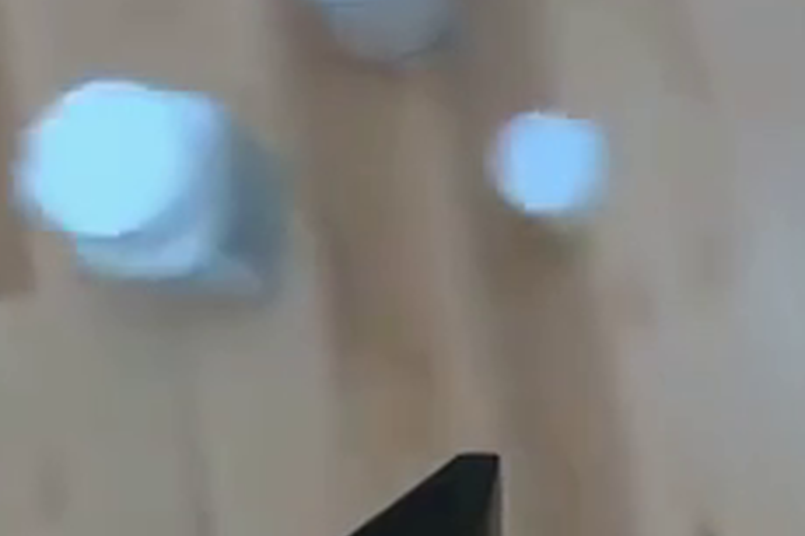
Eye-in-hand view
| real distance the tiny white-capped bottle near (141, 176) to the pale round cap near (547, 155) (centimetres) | 10.0 |
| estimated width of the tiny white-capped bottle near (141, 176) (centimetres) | 4.8 |
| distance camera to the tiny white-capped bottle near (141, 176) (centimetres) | 27.3 |
